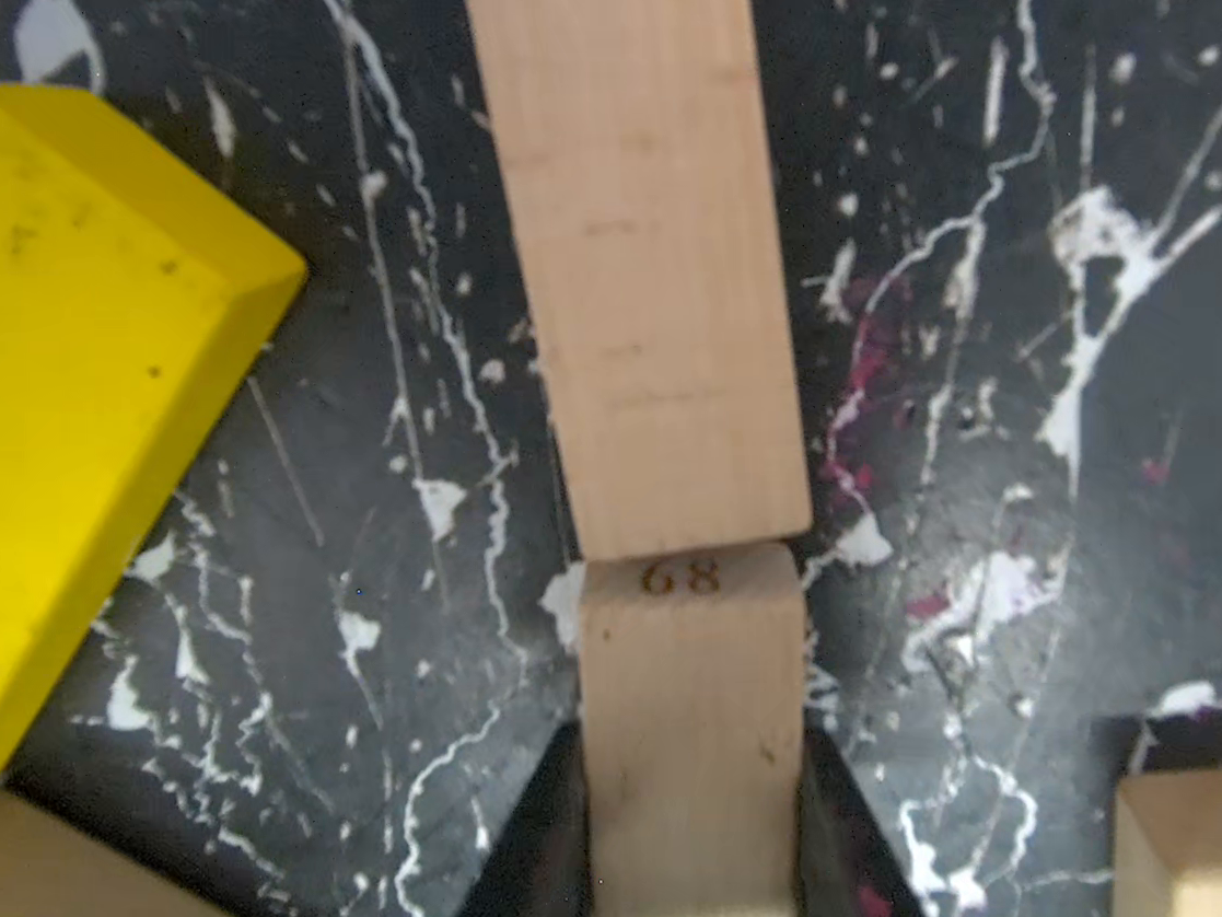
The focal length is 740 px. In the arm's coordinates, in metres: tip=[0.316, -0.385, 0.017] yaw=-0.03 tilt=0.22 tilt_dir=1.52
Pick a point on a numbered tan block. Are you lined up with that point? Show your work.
Numbered tan block: at (693, 625)
Where the gripper would land: (704, 770)
Offset right in the picture ≈ -0.001 m
Offset up in the picture ≈ 0.027 m
Picture right, in the arm's axes = (cos(yaw), sin(yaw)) = (cos(-0.03), sin(-0.03)) = (1.000, -0.030)
Picture up, in the arm's axes = (-sin(yaw), cos(yaw)) = (0.030, 1.000)
Move = offset right × picture right + offset up × picture up = -0.001 × (1.000, -0.030) + 0.027 × (0.030, 1.000) = (0.000, 0.027) m
Target = tip + move = (0.316, -0.385) + (0.000, 0.027) = (0.316, -0.358) m
Length of the move = √(0.000² + 0.027²) = 0.027 m
Lined up (within 0.02 m)? 0.027 ≥ 0.02, so no
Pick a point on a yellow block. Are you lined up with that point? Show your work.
Yellow block: at (80, 297)
Where the gripper would land: (704, 770)
Offset right in the picture ≈ -0.060 m
Offset up in the picture ≈ 0.060 m
Picture right, in the arm's axes = (cos(yaw), sin(yaw)) = (cos(-0.03), sin(-0.03)) = (1.000, -0.030)
Picture up, in the arm's axes = (-sin(yaw), cos(yaw)) = (0.030, 1.000)
Move = offset right × picture right + offset up × picture up = -0.060 × (1.000, -0.030) + 0.060 × (0.030, 1.000) = (-0.058, 0.062) m
Target = tip + move = (0.316, -0.385) + (-0.058, 0.062) = (0.258, -0.323) m
Length of the move = √((-0.058)² + 0.062²) = 0.085 m
Lined up (within 0.02 m)? 0.085 ≥ 0.02, so no
